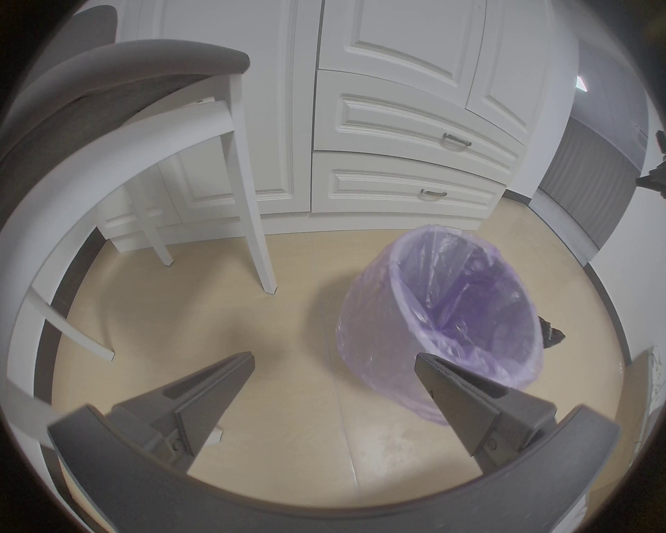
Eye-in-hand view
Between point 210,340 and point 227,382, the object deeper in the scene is point 210,340.
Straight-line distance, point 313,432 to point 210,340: 281 millimetres.
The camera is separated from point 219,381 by 60 millimetres.
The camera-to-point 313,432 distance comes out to 246 millimetres.
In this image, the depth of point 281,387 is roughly 293 millimetres.
